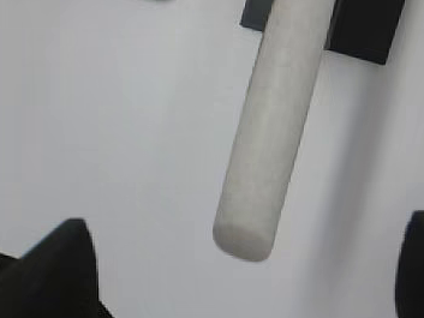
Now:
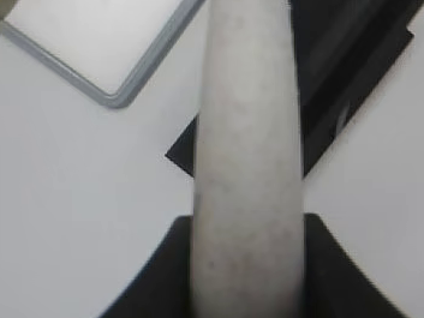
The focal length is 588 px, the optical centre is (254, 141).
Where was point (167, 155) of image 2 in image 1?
[241, 23]
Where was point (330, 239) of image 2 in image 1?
on the gripper
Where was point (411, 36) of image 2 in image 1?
out of view
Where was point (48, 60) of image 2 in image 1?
out of view
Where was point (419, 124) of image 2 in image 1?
out of view
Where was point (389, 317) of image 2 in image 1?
on the gripper
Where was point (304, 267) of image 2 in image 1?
on the gripper
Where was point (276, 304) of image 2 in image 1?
moved
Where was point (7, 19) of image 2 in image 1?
out of view
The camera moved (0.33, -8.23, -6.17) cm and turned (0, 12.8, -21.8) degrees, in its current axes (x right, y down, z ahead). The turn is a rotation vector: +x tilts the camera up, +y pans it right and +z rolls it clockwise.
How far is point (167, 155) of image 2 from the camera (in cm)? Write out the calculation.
Match in image 1: (241, 23)
Lens distortion: small
Without the rotation = (241, 23) rotated by (0, -12.8, 21.8) degrees = (157, -1)
Parallax in y = -1 - 155 = -156 px
Pixels from centre = -1 - 141 = -142 px
Depth = (focal length * move down - pixels from centre * move ahead) / parallax = (588 * (-8.23) - (-142) * (-6.17)) / (-156) = (-4839.24 - 876.14) / (-156) = -5715.38 / (-156) = 36.6 cm
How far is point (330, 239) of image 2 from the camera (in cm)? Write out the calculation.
Match in image 1: it moves with the camera, so can't triangulate
Estimated depth ~ 10.6 cm
